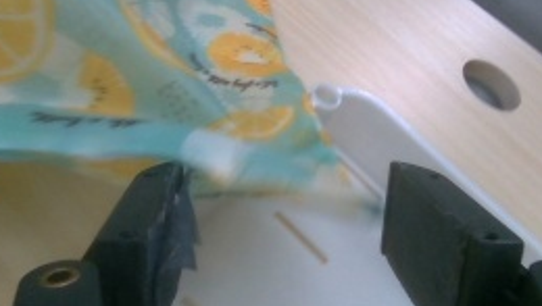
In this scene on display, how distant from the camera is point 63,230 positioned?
196 millimetres

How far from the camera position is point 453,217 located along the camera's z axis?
0.079 metres

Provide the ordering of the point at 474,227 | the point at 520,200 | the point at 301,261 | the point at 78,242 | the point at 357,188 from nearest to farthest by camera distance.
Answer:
the point at 474,227 < the point at 78,242 < the point at 301,261 < the point at 357,188 < the point at 520,200

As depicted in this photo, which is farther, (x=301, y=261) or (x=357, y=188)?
(x=357, y=188)

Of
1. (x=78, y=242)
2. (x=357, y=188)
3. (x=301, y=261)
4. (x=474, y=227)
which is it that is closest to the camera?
(x=474, y=227)

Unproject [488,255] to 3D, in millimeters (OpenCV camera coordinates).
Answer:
(34, 16, 72)

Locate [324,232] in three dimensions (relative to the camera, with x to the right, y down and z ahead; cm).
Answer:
(2.7, 4.1, 23.3)

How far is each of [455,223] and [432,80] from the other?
271 mm

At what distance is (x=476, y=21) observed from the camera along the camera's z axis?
38.4cm

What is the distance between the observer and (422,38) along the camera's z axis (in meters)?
0.349

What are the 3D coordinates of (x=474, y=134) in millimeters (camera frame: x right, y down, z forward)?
(135, -12, 311)

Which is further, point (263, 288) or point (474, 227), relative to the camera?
point (263, 288)

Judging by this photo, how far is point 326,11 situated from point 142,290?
0.966 feet

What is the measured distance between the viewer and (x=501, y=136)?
318mm

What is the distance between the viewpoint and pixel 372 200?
0.252 metres

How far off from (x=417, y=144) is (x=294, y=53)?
0.338 feet

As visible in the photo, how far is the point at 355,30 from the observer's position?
0.330 metres

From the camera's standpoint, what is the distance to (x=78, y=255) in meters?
0.193

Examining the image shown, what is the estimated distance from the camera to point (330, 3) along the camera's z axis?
1.108 feet

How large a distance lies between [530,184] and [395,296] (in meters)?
0.139

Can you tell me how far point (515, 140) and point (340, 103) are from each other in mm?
155

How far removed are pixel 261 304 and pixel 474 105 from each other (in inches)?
8.51
